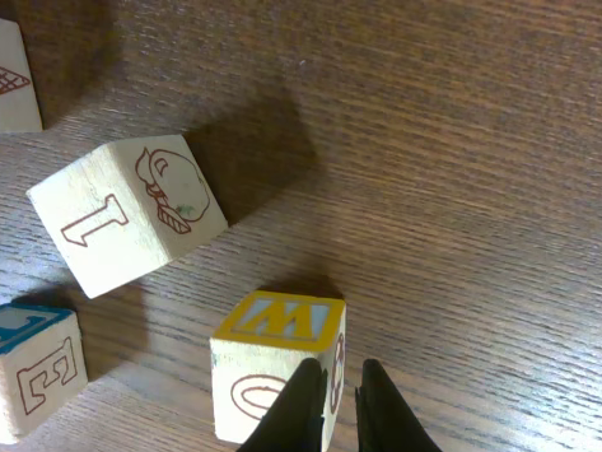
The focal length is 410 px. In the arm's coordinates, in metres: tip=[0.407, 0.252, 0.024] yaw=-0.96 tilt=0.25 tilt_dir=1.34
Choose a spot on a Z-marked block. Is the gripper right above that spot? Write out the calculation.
Z-marked block: at (9, 363)
Spot straight below the gripper: (353, 330)
Error right in the image ≈ -0.097 m
Error up in the image ≈ -0.010 m
Image right, in the arm's axes = (cos(yaw), sin(yaw)) = (cos(-0.96), sin(-0.96)) = (0.574, -0.819)
Image up, in the arm's axes = (-sin(yaw), cos(yaw)) = (0.819, 0.574)
Move = error right * image right + error up * image up = -0.097 * (0.574, -0.819) + (-0.010) * (0.819, 0.574) = (-0.064, 0.074) m
Target = tip + move = (0.407, 0.252) + (-0.064, 0.074) = (0.343, 0.326) m
Distance to move = sqrt((-0.064)^2 + 0.074^2) = 0.098 m
Lined up (within 0.02 m)? 0.098 >= 0.02, so no
